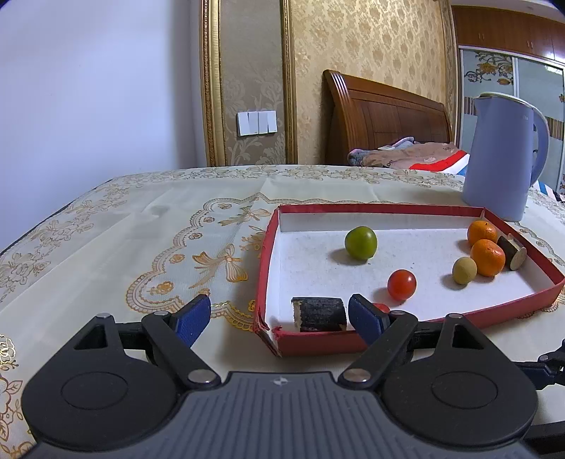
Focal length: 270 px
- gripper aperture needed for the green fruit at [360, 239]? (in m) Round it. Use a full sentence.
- For the green fruit at [360, 239], the width is 0.03 meters.
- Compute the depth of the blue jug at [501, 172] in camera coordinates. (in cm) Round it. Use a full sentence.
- Relative to the camera, the blue jug at [501, 172] sits at a depth of 34 centimeters.
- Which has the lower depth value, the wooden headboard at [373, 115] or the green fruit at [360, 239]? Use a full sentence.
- Of the wooden headboard at [373, 115] and the green fruit at [360, 239], the one in front from the camera's view is the green fruit.
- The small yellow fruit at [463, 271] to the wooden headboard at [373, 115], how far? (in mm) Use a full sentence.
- The vector from the small yellow fruit at [463, 271] to the wooden headboard at [373, 115] has a length of 1322 millimeters.
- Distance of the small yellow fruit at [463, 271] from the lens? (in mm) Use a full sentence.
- In camera coordinates, the small yellow fruit at [463, 271] has a depth of 210 millimeters.
